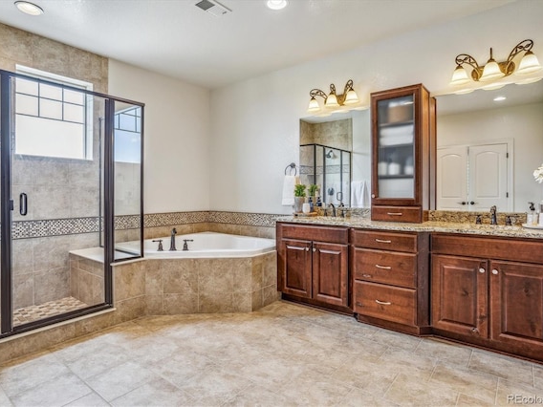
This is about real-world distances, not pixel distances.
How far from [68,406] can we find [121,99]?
2.48m

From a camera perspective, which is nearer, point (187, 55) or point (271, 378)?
point (271, 378)

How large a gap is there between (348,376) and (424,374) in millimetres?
497

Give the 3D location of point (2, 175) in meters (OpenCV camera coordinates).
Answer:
(-1.97, -0.21, 2.41)

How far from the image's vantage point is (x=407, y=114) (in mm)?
3102

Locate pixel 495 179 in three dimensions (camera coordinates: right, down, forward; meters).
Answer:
(1.87, -0.20, 2.87)

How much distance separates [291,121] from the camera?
13.3ft

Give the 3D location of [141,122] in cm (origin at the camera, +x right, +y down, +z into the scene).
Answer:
(-130, -80, 332)

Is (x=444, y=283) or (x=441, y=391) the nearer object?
(x=441, y=391)

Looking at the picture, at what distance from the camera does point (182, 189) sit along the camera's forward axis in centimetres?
447

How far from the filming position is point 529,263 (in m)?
2.33

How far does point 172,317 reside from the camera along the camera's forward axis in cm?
320

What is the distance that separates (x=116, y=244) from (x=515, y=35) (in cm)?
385

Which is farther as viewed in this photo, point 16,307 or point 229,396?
point 16,307

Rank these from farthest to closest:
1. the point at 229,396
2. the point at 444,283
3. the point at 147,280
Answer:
1. the point at 147,280
2. the point at 444,283
3. the point at 229,396

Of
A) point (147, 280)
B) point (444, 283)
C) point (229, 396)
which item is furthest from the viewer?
point (147, 280)

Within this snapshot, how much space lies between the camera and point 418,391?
2011 mm

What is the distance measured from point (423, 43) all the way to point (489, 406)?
2923mm

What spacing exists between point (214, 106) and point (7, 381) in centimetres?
383

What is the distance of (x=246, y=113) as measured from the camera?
4.47 metres

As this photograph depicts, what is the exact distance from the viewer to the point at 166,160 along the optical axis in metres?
4.29

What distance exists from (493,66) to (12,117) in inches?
152

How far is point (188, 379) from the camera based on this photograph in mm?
2104
